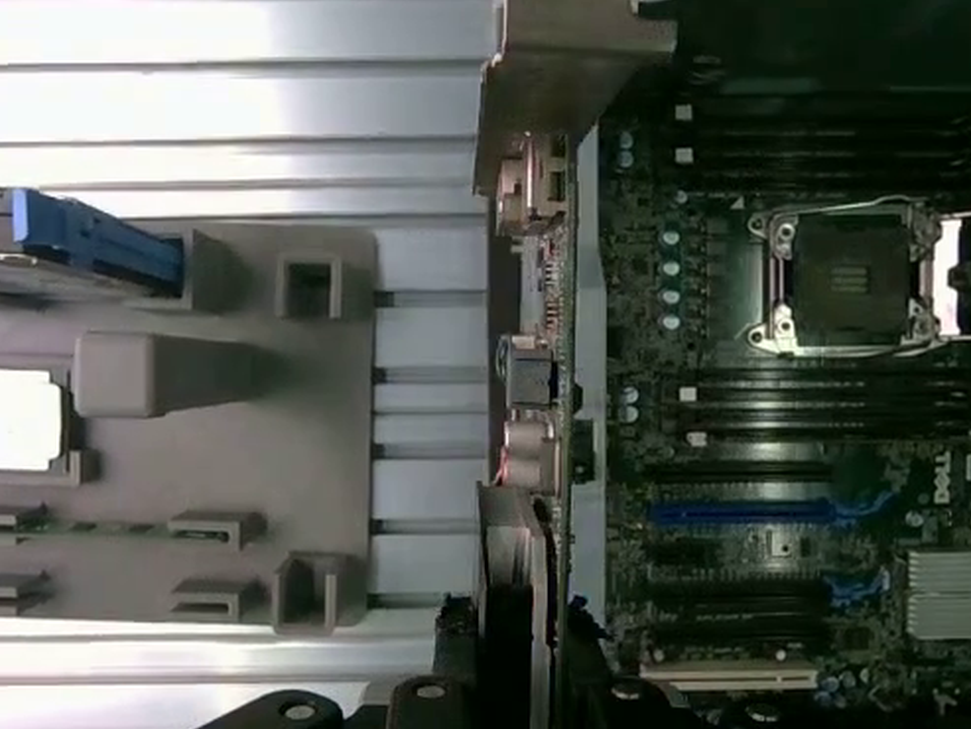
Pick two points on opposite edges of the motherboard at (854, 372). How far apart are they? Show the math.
True span ≈ 30.5 cm
Endpoints: (854, 99), (854, 704)
Span in pixels = 704 - 99 = 605 px
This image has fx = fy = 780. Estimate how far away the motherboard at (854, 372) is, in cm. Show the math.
Depth = focal length · true span / span in pixels = 780 · 30.5 / 605 = 39.3 cm
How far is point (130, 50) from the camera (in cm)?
40.0
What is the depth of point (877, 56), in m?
0.335
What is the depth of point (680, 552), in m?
0.391
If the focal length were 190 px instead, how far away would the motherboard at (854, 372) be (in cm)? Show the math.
Depth = focal length · true span / span in pixels = 190 · 30.5 / 605 = 9.6 cm
